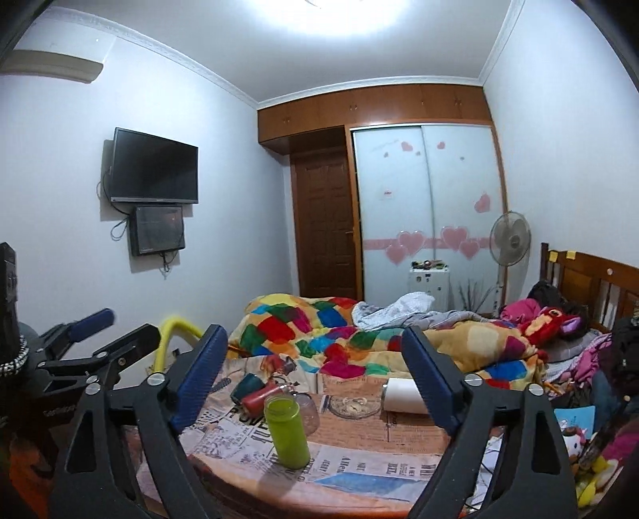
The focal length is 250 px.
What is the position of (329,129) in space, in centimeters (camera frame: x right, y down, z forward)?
(18.4, -141.1, 232.8)

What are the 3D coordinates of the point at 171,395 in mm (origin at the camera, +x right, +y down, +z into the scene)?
(-54, 51, 74)

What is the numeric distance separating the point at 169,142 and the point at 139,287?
95.8 cm

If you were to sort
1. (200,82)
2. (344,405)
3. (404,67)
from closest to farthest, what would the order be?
(344,405)
(200,82)
(404,67)

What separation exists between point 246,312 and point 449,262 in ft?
6.15

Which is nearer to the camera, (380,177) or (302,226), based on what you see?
(380,177)

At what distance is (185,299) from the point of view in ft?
5.21

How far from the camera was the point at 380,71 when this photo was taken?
181.4 cm

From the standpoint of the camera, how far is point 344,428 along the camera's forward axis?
476 millimetres

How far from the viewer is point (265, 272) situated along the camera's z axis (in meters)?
2.74

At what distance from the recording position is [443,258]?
2.13 metres

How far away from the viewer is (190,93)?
1476 millimetres

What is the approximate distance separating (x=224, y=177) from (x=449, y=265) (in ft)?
7.38

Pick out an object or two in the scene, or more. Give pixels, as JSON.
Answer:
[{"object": "glass dish", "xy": [307, 415]}]

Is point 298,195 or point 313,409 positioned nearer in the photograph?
point 313,409

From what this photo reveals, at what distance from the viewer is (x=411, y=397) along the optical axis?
0.46m

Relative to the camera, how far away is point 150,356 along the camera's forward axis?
1245mm

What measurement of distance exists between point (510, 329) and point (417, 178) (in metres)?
1.78
